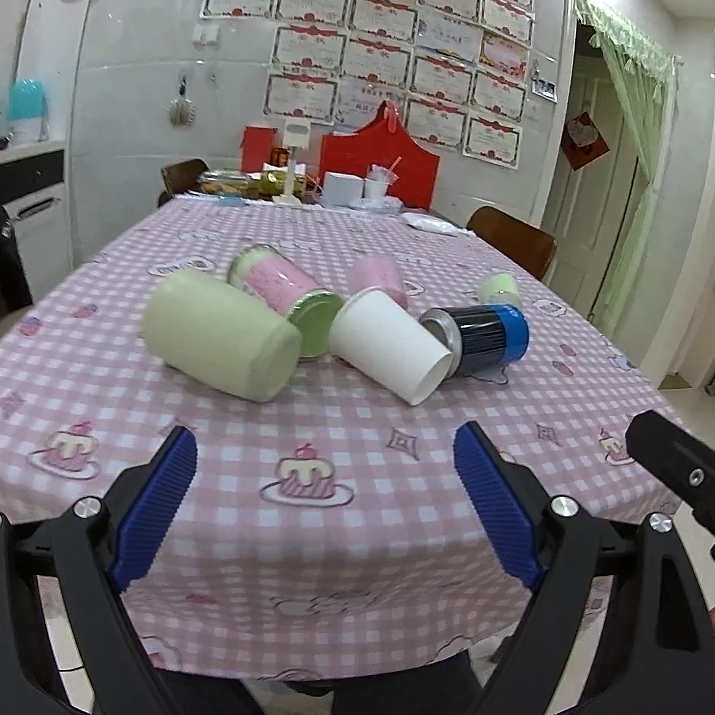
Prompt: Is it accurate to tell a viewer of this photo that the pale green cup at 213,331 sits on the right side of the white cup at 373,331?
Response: no

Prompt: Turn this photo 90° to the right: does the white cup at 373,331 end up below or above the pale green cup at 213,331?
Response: below

